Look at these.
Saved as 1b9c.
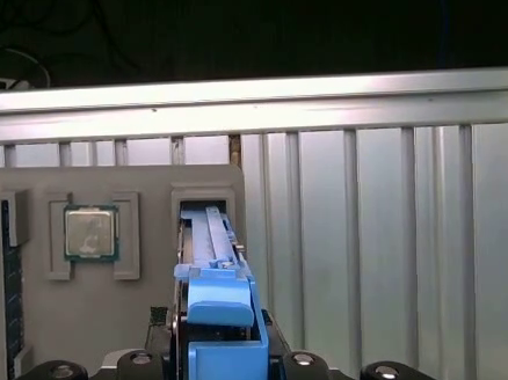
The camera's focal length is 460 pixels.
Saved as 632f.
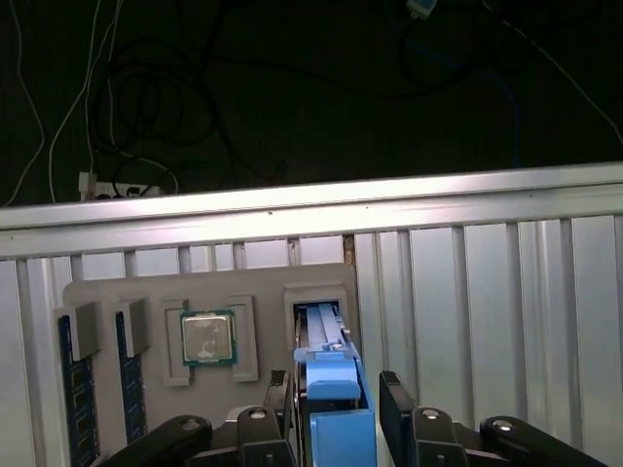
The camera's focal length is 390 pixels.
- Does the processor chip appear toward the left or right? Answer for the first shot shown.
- left
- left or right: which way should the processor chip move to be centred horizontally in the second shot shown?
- right
